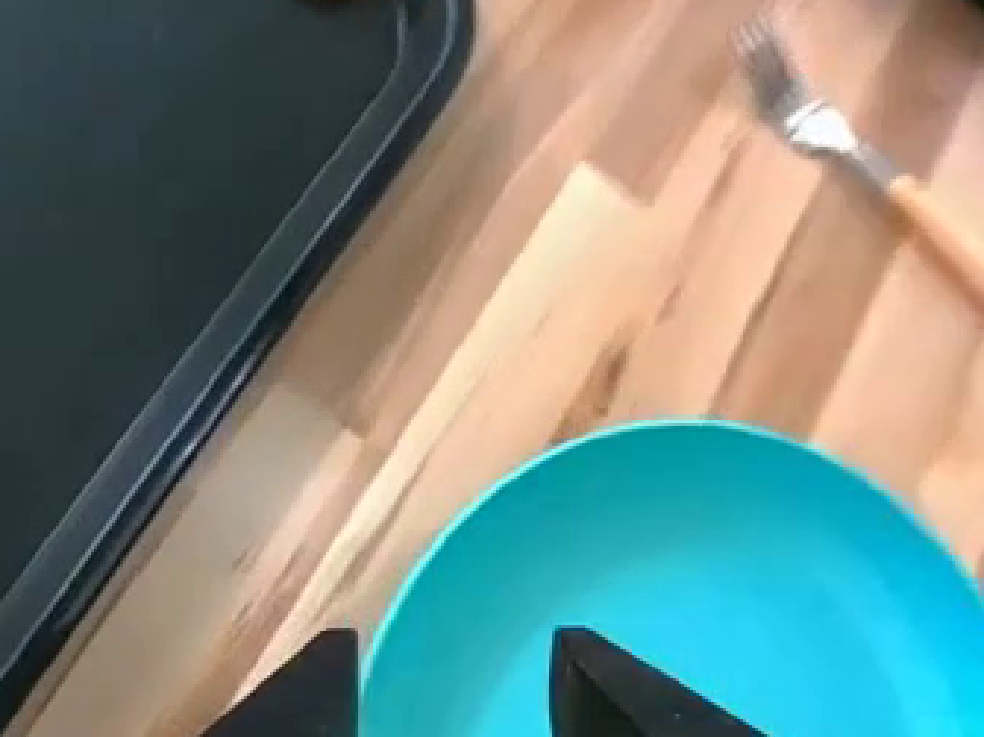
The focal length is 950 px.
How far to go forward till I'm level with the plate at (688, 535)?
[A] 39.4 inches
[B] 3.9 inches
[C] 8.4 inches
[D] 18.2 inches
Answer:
C
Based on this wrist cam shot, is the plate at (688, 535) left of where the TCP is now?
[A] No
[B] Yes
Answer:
A
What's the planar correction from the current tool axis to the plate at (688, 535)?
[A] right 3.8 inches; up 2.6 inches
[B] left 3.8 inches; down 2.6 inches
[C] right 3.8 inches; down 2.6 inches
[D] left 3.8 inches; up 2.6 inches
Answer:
C
